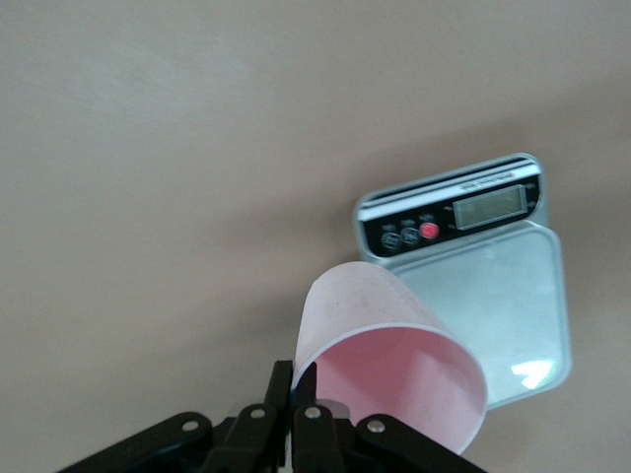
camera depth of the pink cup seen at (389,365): 20.0 centimetres
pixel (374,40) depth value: 26.4 centimetres
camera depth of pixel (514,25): 27.4 centimetres
